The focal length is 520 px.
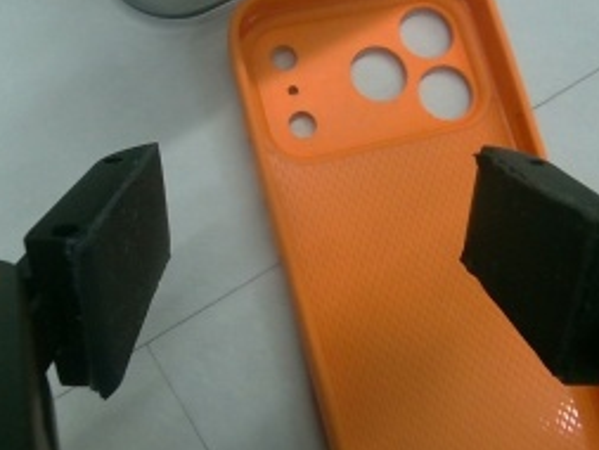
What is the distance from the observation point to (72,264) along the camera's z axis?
0.234 ft

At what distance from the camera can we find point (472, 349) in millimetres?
139

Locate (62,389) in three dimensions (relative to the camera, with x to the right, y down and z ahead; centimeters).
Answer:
(-5.8, 4.1, 12.4)

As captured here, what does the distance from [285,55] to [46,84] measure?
0.066 m

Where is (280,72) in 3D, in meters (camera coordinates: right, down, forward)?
(-0.005, -0.043, 0.144)

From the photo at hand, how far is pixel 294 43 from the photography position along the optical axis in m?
0.145

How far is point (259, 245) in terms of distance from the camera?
13.8 cm

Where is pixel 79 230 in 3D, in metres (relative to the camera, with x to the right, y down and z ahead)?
(-0.032, 0.001, 0.074)

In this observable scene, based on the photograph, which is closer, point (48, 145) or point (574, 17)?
point (48, 145)

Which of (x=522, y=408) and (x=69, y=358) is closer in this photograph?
(x=69, y=358)

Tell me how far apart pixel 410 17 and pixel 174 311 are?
11.0cm

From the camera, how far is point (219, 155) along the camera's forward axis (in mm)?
140

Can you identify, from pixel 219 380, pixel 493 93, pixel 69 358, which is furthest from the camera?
pixel 493 93

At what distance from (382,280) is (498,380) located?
41 mm

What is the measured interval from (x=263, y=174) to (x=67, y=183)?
0.052 metres

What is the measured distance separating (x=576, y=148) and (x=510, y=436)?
86mm

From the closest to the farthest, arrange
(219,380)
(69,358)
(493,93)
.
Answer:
(69,358) → (219,380) → (493,93)

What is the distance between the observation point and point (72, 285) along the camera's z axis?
7.3 centimetres

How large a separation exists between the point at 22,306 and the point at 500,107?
0.443ft

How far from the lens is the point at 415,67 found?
0.151 meters

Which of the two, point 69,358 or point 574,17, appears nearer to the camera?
point 69,358

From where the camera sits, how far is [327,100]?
0.474 feet

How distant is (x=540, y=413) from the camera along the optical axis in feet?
0.455
